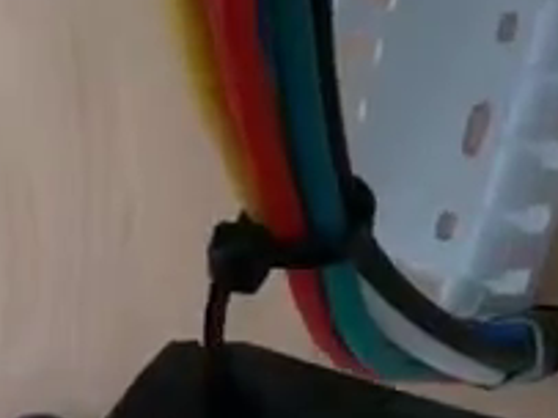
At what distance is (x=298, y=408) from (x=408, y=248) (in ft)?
0.51

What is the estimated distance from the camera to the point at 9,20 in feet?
1.03

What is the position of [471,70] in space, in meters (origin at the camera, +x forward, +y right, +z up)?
(0.225, 0.045, 0.033)

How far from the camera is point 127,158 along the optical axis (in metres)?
0.28

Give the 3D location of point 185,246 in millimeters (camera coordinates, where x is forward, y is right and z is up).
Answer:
(271, -29, -11)

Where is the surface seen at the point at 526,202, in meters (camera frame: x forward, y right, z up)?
(0.215, 0.055, 0.001)

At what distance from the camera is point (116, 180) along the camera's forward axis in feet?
0.93

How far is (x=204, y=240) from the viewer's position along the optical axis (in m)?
0.27

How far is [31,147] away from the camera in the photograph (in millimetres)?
305

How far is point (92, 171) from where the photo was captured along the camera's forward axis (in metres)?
0.29

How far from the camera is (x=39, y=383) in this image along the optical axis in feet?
0.98

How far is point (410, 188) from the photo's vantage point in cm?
22.7

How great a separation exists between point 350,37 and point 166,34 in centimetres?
6.5

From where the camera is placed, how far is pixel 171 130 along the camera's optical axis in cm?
27.5
